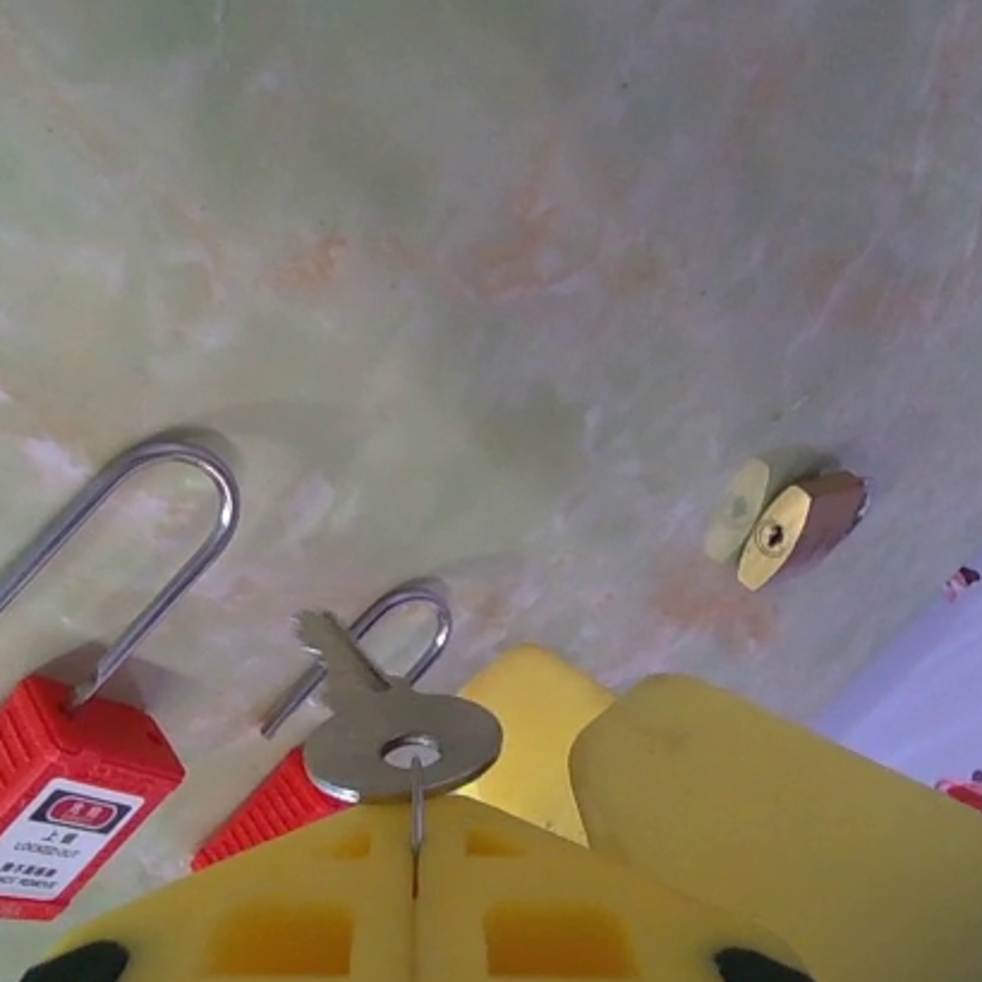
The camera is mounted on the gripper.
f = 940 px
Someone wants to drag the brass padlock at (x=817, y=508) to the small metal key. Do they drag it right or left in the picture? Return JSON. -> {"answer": "left"}
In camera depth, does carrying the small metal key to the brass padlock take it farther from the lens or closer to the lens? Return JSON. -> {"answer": "farther"}
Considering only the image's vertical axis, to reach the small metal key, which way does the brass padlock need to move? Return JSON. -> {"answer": "down"}
